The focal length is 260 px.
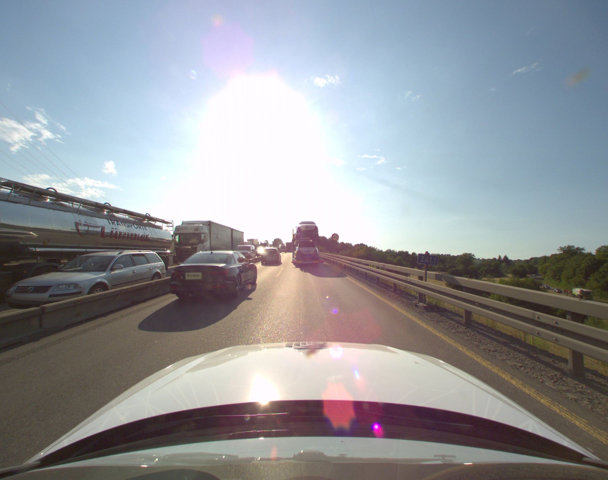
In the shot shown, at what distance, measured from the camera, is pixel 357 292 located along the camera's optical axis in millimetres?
8670

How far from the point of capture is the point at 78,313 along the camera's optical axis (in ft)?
17.1

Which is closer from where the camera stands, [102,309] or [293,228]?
[102,309]

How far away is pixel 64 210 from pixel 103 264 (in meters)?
3.65

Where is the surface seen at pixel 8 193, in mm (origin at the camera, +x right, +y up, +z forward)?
(-9177, 1416, 7943)

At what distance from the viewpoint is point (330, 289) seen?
917 centimetres

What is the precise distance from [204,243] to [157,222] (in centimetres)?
571

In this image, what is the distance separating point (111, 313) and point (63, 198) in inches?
263

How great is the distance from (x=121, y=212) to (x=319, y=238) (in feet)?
43.2

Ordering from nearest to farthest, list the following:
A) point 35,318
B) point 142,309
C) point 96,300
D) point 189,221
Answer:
point 35,318, point 96,300, point 142,309, point 189,221

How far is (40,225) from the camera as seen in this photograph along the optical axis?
841cm

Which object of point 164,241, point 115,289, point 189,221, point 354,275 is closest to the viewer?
point 115,289

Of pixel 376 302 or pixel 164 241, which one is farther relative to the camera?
pixel 164 241

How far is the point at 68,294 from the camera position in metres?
6.11

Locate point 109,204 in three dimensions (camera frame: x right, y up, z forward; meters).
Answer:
(-9.38, 1.69, 12.36)

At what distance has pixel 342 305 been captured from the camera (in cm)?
667

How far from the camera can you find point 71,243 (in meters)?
9.67

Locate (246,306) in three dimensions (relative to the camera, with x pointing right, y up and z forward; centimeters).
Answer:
(-154, -175, 680)

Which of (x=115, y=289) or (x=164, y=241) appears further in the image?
(x=164, y=241)

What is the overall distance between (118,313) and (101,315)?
1.05ft

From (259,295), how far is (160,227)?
1209cm

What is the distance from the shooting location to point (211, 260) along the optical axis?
23.6 ft

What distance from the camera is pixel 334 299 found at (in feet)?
24.5
